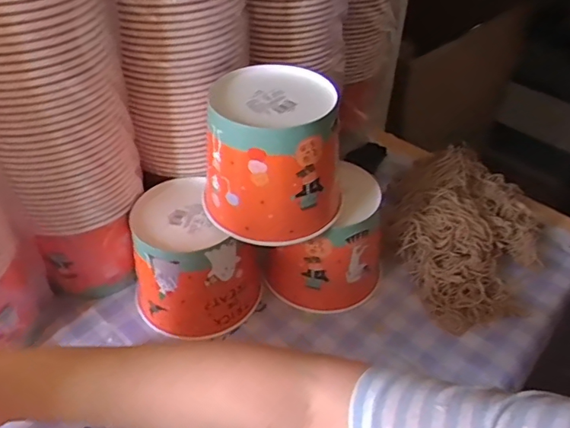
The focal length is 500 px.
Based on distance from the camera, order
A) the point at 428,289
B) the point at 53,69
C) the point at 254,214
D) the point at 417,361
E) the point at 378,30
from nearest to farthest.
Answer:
the point at 53,69 → the point at 254,214 → the point at 417,361 → the point at 428,289 → the point at 378,30

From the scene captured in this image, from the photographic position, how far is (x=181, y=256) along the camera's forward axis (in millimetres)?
533

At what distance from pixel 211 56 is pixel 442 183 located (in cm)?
42.0

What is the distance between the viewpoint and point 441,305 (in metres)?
0.646

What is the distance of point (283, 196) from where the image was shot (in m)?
0.495

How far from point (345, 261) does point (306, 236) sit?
0.263ft

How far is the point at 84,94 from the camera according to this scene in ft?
1.518

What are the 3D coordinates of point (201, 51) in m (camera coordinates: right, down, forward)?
(-0.087, -0.170, 0.519)

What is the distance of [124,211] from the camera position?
0.570m

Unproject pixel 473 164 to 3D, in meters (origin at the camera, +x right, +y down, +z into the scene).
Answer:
(0.314, -0.083, 0.830)

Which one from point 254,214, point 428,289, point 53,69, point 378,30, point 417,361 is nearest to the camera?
point 53,69

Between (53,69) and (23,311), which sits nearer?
(53,69)

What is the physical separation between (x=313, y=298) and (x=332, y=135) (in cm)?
22.8

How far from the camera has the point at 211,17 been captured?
1.643 ft

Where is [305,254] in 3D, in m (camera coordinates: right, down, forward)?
(0.024, 0.048, 0.590)

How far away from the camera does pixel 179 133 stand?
584 mm

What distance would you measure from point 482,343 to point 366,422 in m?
0.354

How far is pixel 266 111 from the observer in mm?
496

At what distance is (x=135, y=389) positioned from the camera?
1.104ft

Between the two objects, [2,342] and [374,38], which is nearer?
[2,342]

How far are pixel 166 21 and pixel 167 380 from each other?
1.118 feet

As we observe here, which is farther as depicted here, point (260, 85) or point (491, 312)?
point (491, 312)

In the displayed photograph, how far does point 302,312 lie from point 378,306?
0.324 ft
